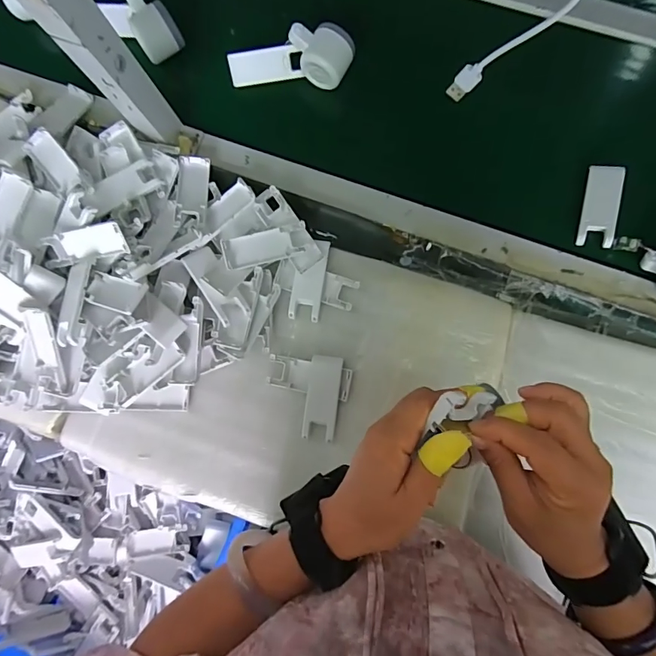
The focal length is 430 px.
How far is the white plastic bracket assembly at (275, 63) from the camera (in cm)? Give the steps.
Endpoints: (227, 56), (354, 56)
Physical size ~ 16.9 cm
Size in the image = 354 - 227 = 127 px
Depth = focal length * physical size / size in the image = 430 * 16.9 / 127 = 57.2 cm
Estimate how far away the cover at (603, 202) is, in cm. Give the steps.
Endpoints: (617, 166), (602, 248)
Physical size ~ 10.4 cm
Size in the image = sqrt((617 - 602)**2 + (248 - 166)**2) = 83 px
Depth = focal length * physical size / size in the image = 430 * 10.4 / 83 = 53.9 cm
